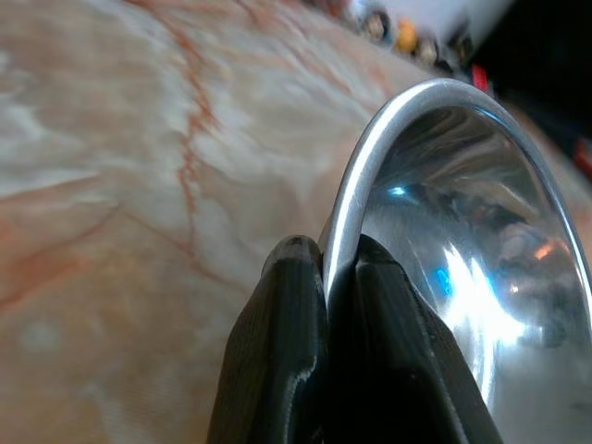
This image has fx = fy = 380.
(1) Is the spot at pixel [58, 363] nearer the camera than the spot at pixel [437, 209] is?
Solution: Yes
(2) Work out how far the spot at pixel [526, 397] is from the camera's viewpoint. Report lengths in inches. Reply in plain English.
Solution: Looks like 6.6in.
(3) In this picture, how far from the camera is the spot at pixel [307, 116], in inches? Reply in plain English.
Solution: 14.1in or so.
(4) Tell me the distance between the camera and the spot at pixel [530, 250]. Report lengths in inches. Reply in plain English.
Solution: Roughly 7.0in from the viewpoint.
